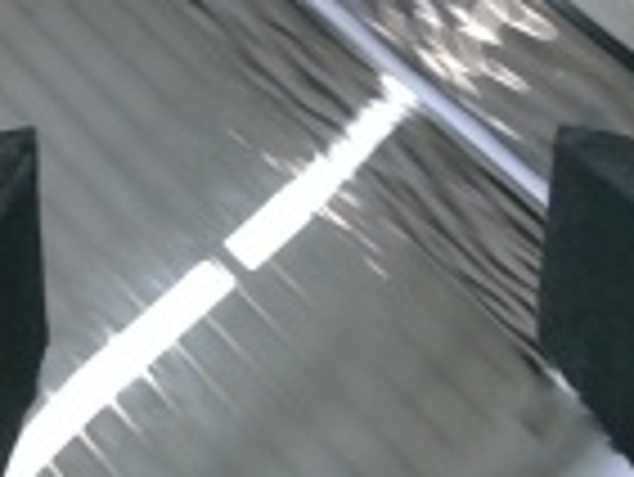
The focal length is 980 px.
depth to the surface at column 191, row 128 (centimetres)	25.5
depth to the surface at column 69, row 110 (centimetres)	25.8
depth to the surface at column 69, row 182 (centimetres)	25.3
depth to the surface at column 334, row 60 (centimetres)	19.4
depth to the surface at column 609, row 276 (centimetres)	9.3
